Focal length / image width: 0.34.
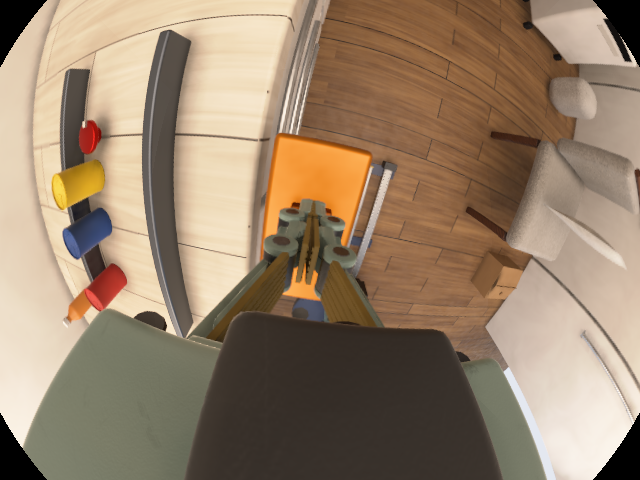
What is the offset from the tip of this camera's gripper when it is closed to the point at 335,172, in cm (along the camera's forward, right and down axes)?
(4.5, 2.7, -6.3)

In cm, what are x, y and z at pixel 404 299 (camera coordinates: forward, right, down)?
(157.7, 65.8, 46.3)

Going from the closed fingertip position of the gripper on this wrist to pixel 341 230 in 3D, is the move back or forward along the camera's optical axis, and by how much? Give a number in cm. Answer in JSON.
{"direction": "back", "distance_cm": 3.2}

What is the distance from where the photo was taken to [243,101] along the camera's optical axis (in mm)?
227

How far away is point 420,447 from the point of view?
12mm

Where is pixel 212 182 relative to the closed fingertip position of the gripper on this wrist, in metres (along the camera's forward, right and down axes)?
(0.072, -0.143, -0.065)

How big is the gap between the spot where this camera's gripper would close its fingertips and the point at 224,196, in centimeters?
15.8

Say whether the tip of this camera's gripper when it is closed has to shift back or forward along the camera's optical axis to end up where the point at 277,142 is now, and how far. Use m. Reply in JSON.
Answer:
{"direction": "forward", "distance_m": 0.028}

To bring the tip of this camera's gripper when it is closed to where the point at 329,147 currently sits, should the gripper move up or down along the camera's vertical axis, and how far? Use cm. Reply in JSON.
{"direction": "up", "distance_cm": 9.0}

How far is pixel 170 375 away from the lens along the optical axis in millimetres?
29

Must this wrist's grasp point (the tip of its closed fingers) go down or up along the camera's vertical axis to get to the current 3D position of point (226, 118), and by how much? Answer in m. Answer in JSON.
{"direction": "up", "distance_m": 0.142}

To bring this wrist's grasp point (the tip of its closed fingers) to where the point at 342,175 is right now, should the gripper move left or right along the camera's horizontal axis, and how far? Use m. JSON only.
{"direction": "right", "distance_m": 0.036}

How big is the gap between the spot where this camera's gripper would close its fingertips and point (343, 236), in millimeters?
95

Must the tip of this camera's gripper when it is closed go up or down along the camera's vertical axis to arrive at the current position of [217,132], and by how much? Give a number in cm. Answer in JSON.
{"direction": "up", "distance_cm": 12.6}

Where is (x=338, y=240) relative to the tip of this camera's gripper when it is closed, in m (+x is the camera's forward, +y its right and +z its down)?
(-0.038, 0.023, 0.017)

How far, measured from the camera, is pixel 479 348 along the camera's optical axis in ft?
6.887

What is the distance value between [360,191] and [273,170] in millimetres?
108

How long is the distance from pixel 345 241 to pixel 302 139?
0.468 feet

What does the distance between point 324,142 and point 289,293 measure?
227mm

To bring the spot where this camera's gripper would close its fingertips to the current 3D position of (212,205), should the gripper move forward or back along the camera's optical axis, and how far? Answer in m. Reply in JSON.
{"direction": "forward", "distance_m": 0.088}
